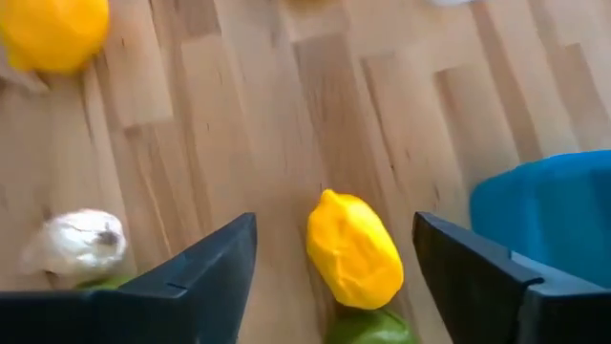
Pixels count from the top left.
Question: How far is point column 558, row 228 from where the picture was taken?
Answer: 15.2 cm

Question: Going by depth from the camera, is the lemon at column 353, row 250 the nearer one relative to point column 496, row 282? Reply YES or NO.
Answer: NO

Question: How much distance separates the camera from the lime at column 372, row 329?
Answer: 16.9 cm

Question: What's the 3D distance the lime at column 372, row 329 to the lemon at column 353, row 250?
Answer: 4.8 cm

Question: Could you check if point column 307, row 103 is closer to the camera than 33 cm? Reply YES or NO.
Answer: YES

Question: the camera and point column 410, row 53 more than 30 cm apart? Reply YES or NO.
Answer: NO

